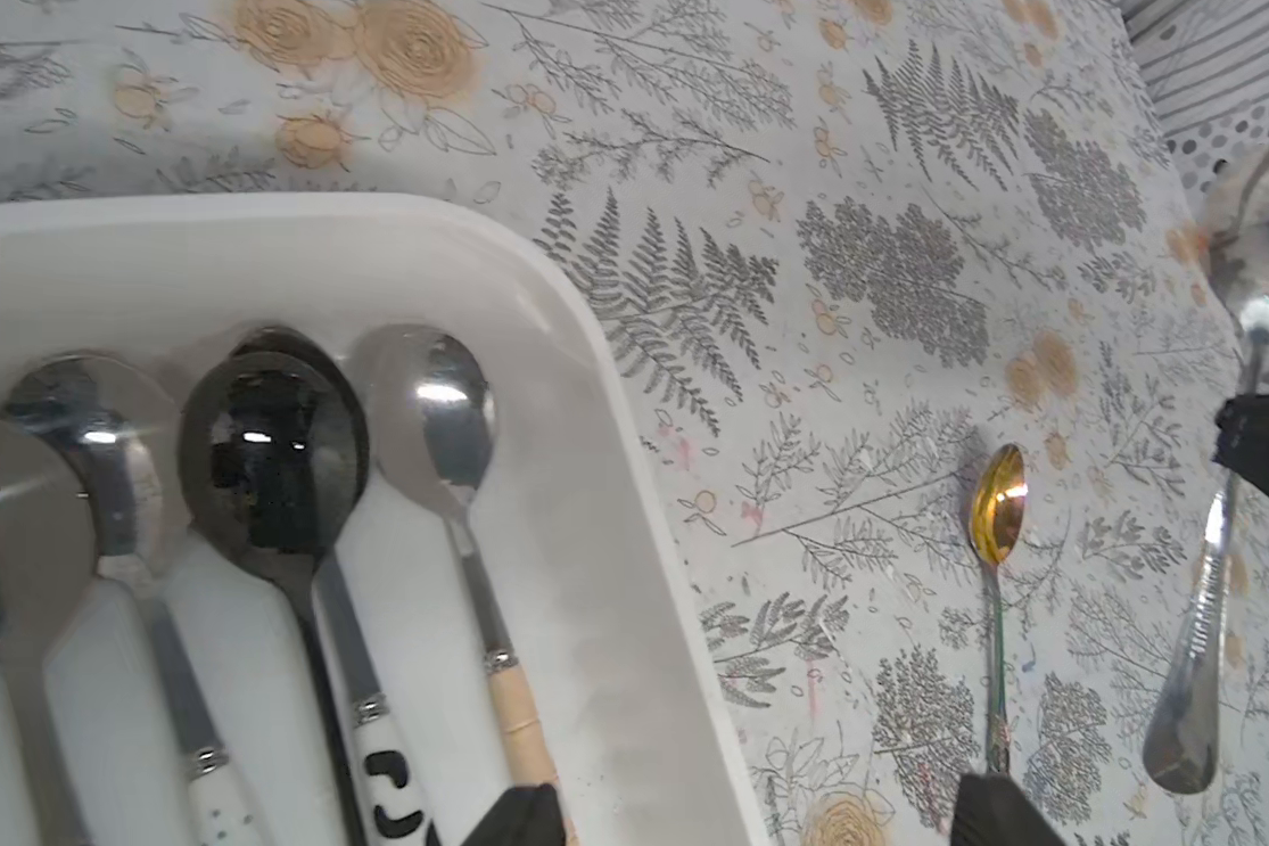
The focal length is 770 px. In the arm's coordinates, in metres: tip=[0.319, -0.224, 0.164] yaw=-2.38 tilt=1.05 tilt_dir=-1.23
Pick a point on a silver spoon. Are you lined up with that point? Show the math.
Silver spoon: at (85, 403)
Going straight down, the gripper lands at: (428, 790)
Gap right in the image: about -0.094 m
Gap up in the image: about 0.077 m
Image right, in the arm's axes = (cos(yaw), sin(yaw)) = (cos(-2.38), sin(-2.38)) = (-0.724, -0.690)
Image up, in the arm's axes = (-sin(yaw), cos(yaw)) = (0.690, -0.724)
Move = gap right * image right + gap up * image up = -0.094 * (-0.724, -0.690) + 0.077 * (0.690, -0.724) = (0.121, 0.009) m
Target = tip + move = (0.319, -0.224) + (0.121, 0.009) = (0.440, -0.215) m
Length of the move = sqrt(0.121^2 + 0.009^2) = 0.121 m
Lined up (within 0.02 m)? 0.121 >= 0.02, so no
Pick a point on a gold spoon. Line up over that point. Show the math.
Gold spoon: at (1003, 489)
Going straight down, the gripper lands at: (428, 790)
Gap right in the image: about 0.234 m
Gap up in the image: about 0.114 m
Image right, in the arm's axes = (cos(yaw), sin(yaw)) = (cos(-2.38), sin(-2.38)) = (-0.724, -0.690)
Image up, in the arm's axes = (-sin(yaw), cos(yaw)) = (0.690, -0.724)
Move = gap right * image right + gap up * image up = 0.234 * (-0.724, -0.690) + 0.114 * (0.690, -0.724) = (-0.091, -0.244) m
Target = tip + move = (0.319, -0.224) + (-0.091, -0.244) = (0.228, -0.468) m
Length of the move = sqrt((-0.091)^2 + (-0.244)^2) = 0.260 m
Already lined up (within 0.02 m)? 0.260 >= 0.02, so no
